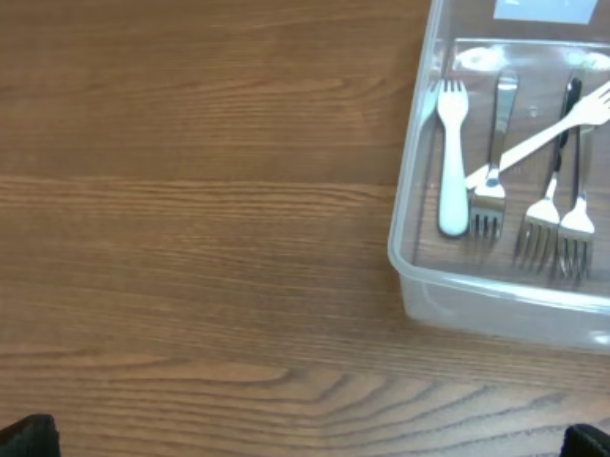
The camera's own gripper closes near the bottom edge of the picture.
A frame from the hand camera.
Question: How much further along its pointing direction must the tool tip go to reach the level of the metal fork at (490, 194)? Roughly is fine.
Answer: 31 centimeters

Question: Is the metal fork at (490, 194) on the gripper's right or left side?
Answer: right

